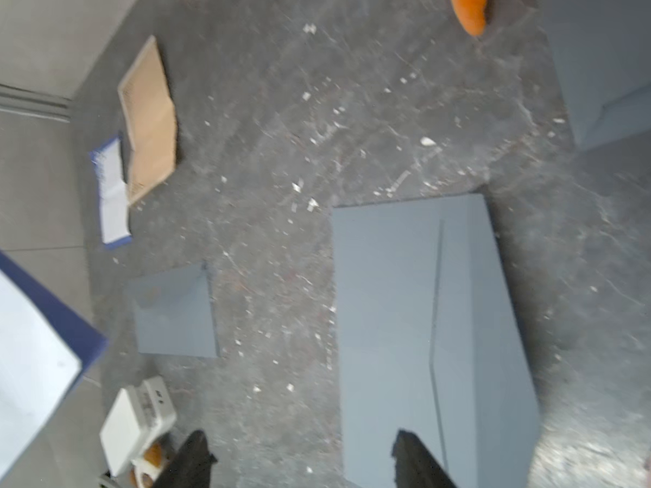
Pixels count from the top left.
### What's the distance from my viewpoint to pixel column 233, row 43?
roughly 378 millimetres

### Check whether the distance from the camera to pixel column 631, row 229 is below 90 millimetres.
no

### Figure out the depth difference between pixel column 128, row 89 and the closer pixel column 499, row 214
roughly 292 millimetres

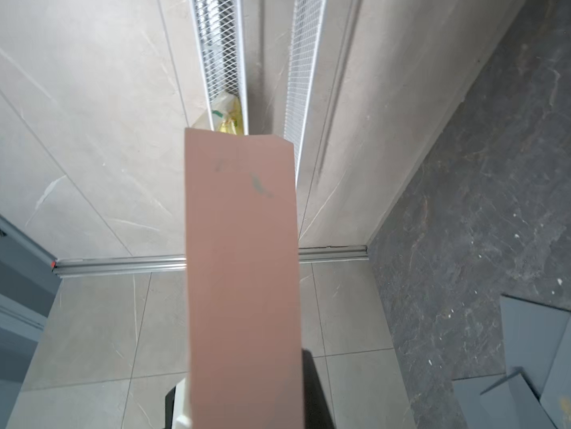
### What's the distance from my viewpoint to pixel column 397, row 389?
roughly 715 millimetres

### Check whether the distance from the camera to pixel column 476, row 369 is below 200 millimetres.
no

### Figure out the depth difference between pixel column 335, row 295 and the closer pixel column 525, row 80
roughly 502 millimetres

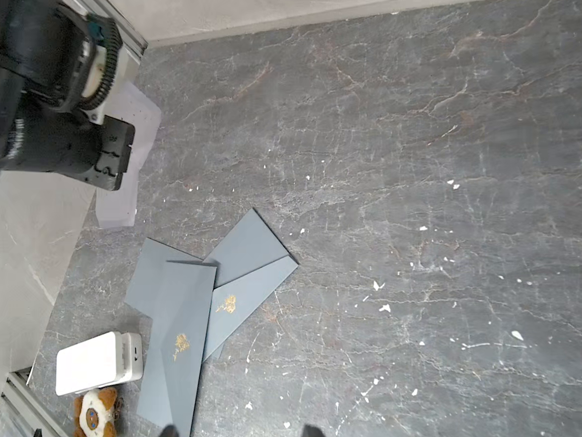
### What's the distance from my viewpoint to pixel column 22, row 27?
roughly 196 millimetres

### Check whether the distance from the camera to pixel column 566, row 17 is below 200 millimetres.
no

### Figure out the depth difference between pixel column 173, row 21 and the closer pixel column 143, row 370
roughly 200 millimetres

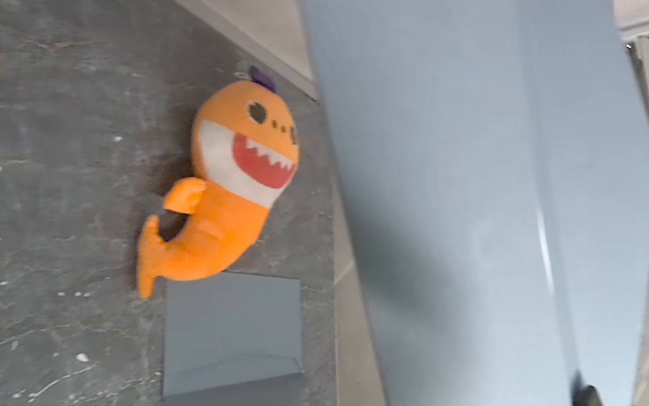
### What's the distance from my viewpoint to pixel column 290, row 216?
roughly 705 millimetres

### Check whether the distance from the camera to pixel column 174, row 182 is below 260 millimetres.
no

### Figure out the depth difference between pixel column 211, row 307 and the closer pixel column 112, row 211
roughly 79 millimetres

